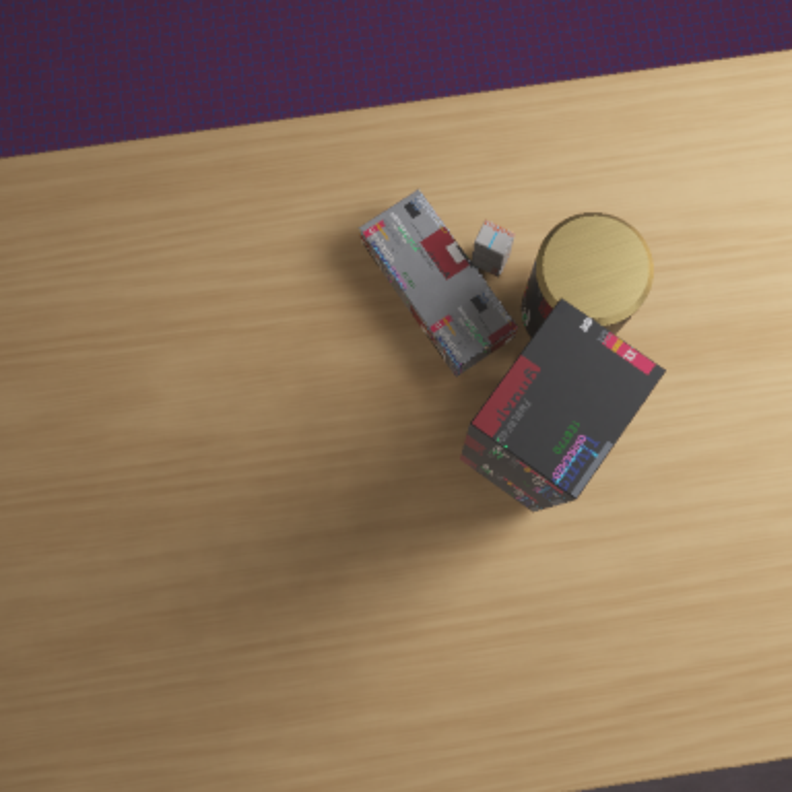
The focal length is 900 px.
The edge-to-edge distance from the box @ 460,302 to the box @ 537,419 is 2.4 centimetres.
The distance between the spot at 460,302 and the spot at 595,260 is 11.1 centimetres.
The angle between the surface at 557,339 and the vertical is 90 degrees.
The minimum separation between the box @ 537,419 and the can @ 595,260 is 2.1 centimetres.
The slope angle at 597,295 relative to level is 0 degrees.
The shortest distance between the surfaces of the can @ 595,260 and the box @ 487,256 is 2.2 centimetres.
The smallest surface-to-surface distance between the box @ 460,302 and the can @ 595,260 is 1.0 centimetres.
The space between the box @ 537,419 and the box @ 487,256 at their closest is 7.3 centimetres.
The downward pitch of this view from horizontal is 81 degrees.
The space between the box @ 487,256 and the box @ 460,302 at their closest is 0.6 centimetres.
